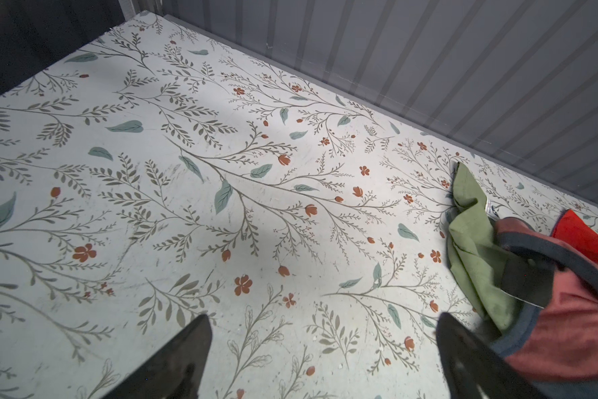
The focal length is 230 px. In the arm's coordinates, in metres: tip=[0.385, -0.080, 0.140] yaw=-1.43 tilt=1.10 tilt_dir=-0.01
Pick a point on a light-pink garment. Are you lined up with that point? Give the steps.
Light-pink garment: pixel (584, 343)
Going straight down, the gripper lands at: (277, 348)
Error right in the picture ≈ 0.279 m
Error up in the picture ≈ 0.002 m
Picture right, in the arm's axes = (cos(yaw), sin(yaw)) = (cos(-1.43), sin(-1.43)) = (0.140, -0.990)
Picture up, in the arm's axes = (-sin(yaw), cos(yaw)) = (0.990, 0.140)
Move = error right × picture right + error up × picture up = 0.279 × (0.140, -0.990) + 0.002 × (0.990, 0.140) = (0.041, -0.276) m
New position = tip + move = (0.385, -0.080) + (0.041, -0.276) = (0.426, -0.356) m
Length of the move = √(0.041² + (-0.276)²) = 0.279 m
Lined up (within 0.02 m)? 0.279 ≥ 0.02, so no
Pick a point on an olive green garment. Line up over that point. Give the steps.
Olive green garment: pixel (476, 258)
Going straight down, the gripper lands at: (277, 348)
Error right in the picture ≈ 0.220 m
Error up in the picture ≈ 0.084 m
Picture right, in the arm's axes = (cos(yaw), sin(yaw)) = (cos(-1.43), sin(-1.43)) = (0.140, -0.990)
Picture up, in the arm's axes = (-sin(yaw), cos(yaw)) = (0.990, 0.140)
Move = error right × picture right + error up × picture up = 0.220 × (0.140, -0.990) + 0.084 × (0.990, 0.140) = (0.114, -0.206) m
New position = tip + move = (0.385, -0.080) + (0.114, -0.206) = (0.499, -0.286) m
Length of the move = √(0.114² + (-0.206)²) = 0.235 m
Already lined up (within 0.02 m)? 0.235 ≥ 0.02, so no
